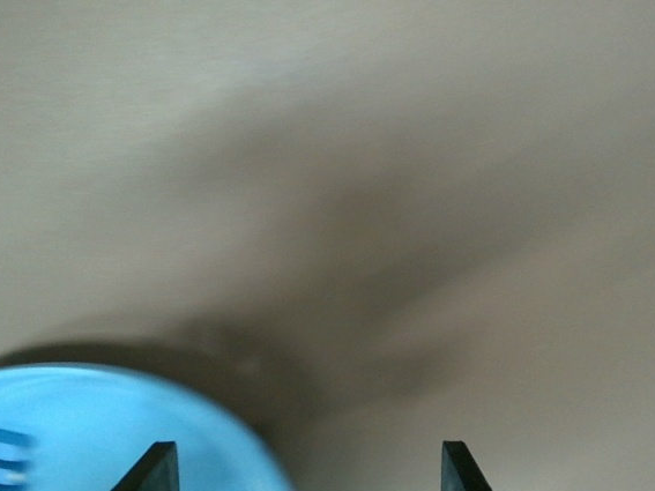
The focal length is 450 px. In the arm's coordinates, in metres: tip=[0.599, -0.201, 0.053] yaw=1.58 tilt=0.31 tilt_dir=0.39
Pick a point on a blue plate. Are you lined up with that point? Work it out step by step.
Blue plate: at (82, 428)
Going straight down, the gripper lands at: (303, 363)
Gap right in the image ≈ -0.105 m
Gap up in the image ≈ -0.020 m
Image right, in the arm's axes = (cos(yaw), sin(yaw)) = (cos(1.58), sin(1.58)) = (-0.009, 1.000)
Image up, in the arm's axes = (-sin(yaw), cos(yaw)) = (-1.000, -0.009)
Move = gap right × image right + gap up × image up = -0.105 × (-0.009, 1.000) + (-0.020) × (-1.000, -0.009) = (0.021, -0.105) m
Target = tip + move = (0.599, -0.201) + (0.021, -0.105) = (0.620, -0.306) m
Length of the move = √(0.021² + (-0.105)²) = 0.107 m
Lined up (within 0.02 m)? 0.107 ≥ 0.02, so no
